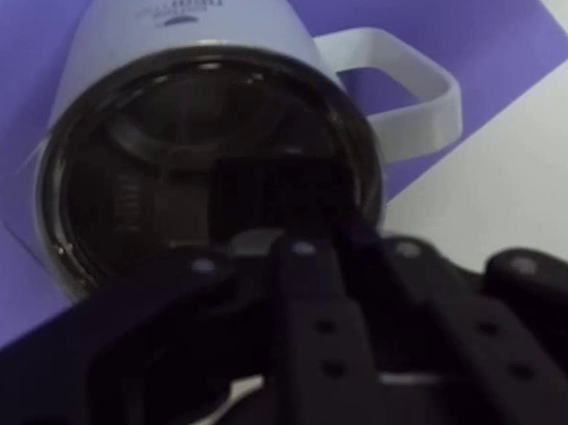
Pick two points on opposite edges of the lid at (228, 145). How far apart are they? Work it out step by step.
True span ≈ 7.8 cm
Opposite edges: (37, 193), (361, 113)
Span in the image = √((361 − 37)² + (193 − 113)²) = 334 px
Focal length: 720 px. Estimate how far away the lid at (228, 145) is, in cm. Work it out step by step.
Distance = focal length × true span ÷ span in the image = 720 × 7.8 ÷ 334 = 16.8 cm
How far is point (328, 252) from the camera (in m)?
0.126
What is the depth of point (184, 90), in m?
0.168
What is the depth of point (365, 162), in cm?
16.9
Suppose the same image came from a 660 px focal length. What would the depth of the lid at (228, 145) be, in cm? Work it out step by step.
Distance = focal length × true span ÷ span in the image = 660 × 7.8 ÷ 334 = 15.4 cm
